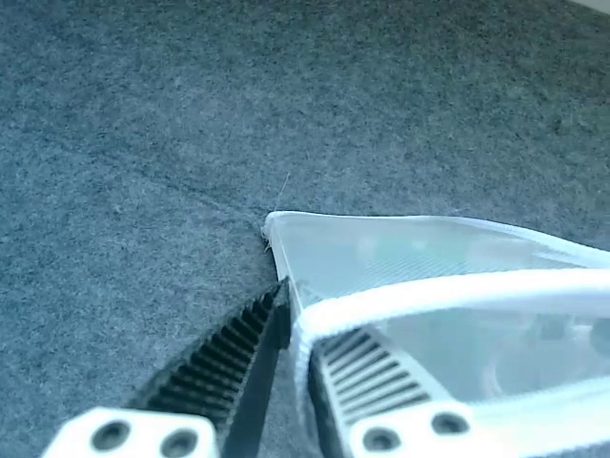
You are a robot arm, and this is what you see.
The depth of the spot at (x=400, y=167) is 0.32 m.
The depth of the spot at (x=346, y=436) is 0.08 m.
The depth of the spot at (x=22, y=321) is 0.27 m.
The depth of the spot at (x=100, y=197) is 0.30 m.
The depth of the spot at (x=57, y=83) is 0.33 m.
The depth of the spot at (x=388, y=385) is 0.09 m.
